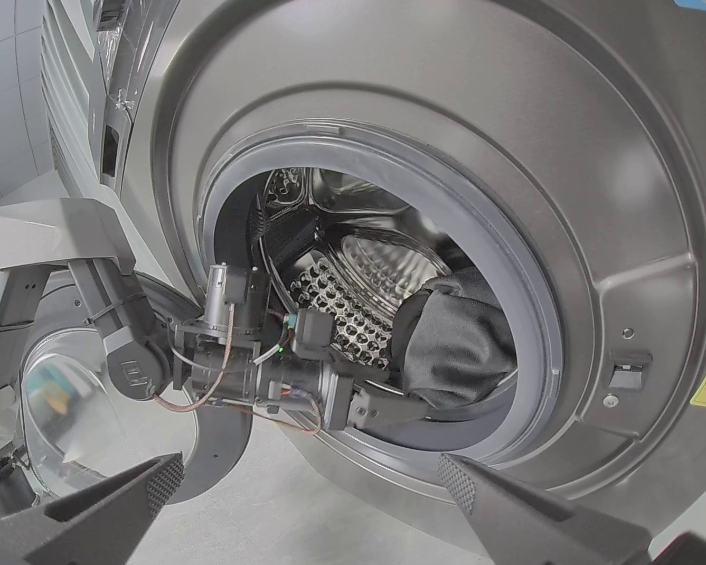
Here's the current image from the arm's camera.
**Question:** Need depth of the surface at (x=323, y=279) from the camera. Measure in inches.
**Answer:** Around 21.7 in.

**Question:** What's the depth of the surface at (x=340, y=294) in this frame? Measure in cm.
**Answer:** Around 54.9 cm.

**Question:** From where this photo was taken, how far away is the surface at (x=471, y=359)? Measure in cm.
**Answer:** Around 26.4 cm.

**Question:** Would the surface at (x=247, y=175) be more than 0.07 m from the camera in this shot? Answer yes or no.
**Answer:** Yes.

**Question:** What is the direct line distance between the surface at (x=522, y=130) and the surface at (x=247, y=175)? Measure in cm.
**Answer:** Around 14.4 cm.

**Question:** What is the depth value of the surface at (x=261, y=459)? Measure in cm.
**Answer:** Around 68.3 cm.

